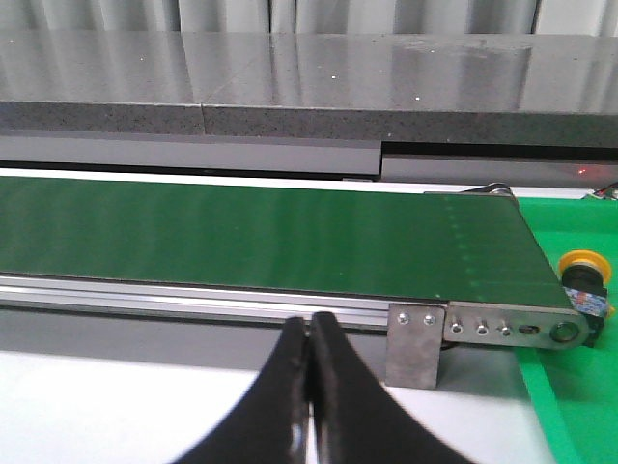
1. Is the gap between the camera and the spot at column 70, row 198 smaller than 200 mm?
no
2. Is the gap between the camera and the spot at column 97, row 234 smaller than 200 mm?
no
3. Is the gap between the camera and the spot at column 354, row 193 smaller than 200 mm?
no
4. Is the gap between the camera and the spot at column 502, row 311 smaller than 100 mm?
no
5. Is the gap between the camera and the spot at column 311, row 411 smaller than 40 mm?
no
6. Is the gap between the camera and the spot at column 88, row 128 smaller than 400 mm?
no
7. Please report the distance between the lens and the spot at column 192, row 420. In millimeters, please. Number only.
301
